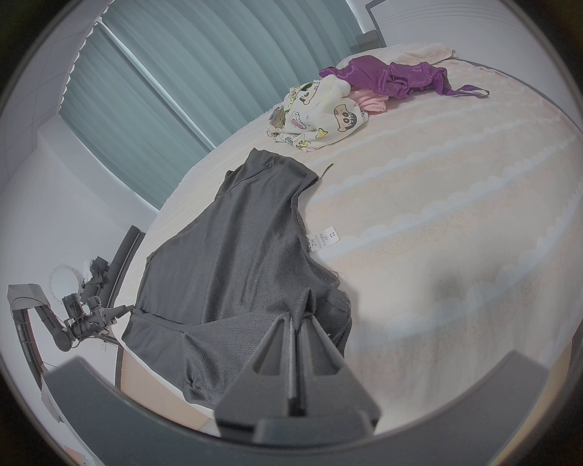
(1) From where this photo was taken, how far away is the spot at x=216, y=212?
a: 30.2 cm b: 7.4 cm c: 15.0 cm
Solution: a
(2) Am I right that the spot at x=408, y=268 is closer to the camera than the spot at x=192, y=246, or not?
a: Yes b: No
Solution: a
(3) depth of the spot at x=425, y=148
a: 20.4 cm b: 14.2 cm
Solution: b
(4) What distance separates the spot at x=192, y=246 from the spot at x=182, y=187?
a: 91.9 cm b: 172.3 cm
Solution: a
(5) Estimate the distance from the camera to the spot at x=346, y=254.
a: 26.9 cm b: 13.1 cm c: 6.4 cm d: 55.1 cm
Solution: b
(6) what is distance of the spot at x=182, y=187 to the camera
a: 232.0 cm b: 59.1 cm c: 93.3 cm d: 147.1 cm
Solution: c
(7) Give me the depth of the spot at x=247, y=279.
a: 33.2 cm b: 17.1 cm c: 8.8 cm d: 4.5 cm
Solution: b
